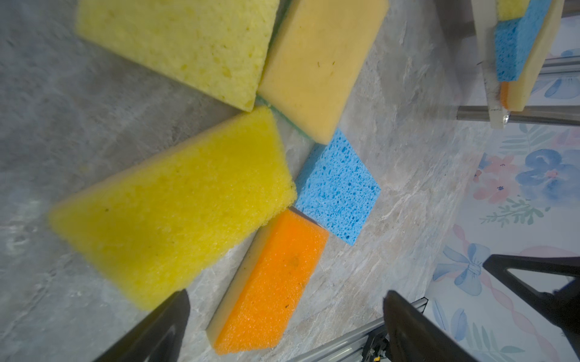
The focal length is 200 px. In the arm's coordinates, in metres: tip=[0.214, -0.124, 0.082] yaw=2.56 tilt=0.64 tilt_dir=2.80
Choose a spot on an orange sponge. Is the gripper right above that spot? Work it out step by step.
Orange sponge: at (248, 323)
Going straight down, the gripper lands at: (235, 244)
Offset right in the picture ≈ 0.007 m
Offset up in the picture ≈ -0.072 m
Picture right, in the arm's axes = (cos(yaw), sin(yaw)) = (cos(2.56), sin(2.56)) = (-0.836, 0.549)
Picture up, in the arm's axes = (-sin(yaw), cos(yaw)) = (-0.549, -0.836)
Move = offset right · picture right + offset up · picture up = 0.007 · (-0.836, 0.549) + (-0.072) · (-0.549, -0.836) = (0.034, 0.064) m
Goal = tip + move = (0.214, -0.124) + (0.034, 0.064) = (0.248, -0.060) m
Length of the move = √(0.034² + 0.064²) = 0.072 m
Lined up (within 0.02 m)? 0.072 ≥ 0.02, so no
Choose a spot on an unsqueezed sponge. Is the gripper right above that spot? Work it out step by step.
Unsqueezed sponge: at (337, 186)
Going straight down, the gripper lands at: (235, 244)
Offset right in the picture ≈ 0.107 m
Offset up in the picture ≈ 0.015 m
Picture right, in the arm's axes = (cos(yaw), sin(yaw)) = (cos(2.56), sin(2.56)) = (-0.836, 0.549)
Picture up, in the arm's axes = (-sin(yaw), cos(yaw)) = (-0.549, -0.836)
Move = offset right · picture right + offset up · picture up = 0.107 · (-0.836, 0.549) + 0.015 · (-0.549, -0.836) = (-0.098, 0.046) m
Goal = tip + move = (0.214, -0.124) + (-0.098, 0.046) = (0.116, -0.078) m
Length of the move = √((-0.098)² + 0.046²) = 0.108 m
Lined up (within 0.02 m)? 0.108 ≥ 0.02, so no
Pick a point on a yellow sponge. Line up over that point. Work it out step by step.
Yellow sponge: at (325, 38)
Going straight down, the gripper lands at: (235, 244)
Offset right in the picture ≈ 0.071 m
Offset up in the picture ≈ 0.122 m
Picture right, in the arm's axes = (cos(yaw), sin(yaw)) = (cos(2.56), sin(2.56)) = (-0.836, 0.549)
Picture up, in the arm's axes = (-sin(yaw), cos(yaw)) = (-0.549, -0.836)
Move = offset right · picture right + offset up · picture up = 0.071 · (-0.836, 0.549) + 0.122 · (-0.549, -0.836) = (-0.126, -0.063) m
Goal = tip + move = (0.214, -0.124) + (-0.126, -0.063) = (0.088, -0.187) m
Length of the move = √((-0.126)² + (-0.063)²) = 0.141 m
Lined up already (within 0.02 m)? 0.141 ≥ 0.02, so no
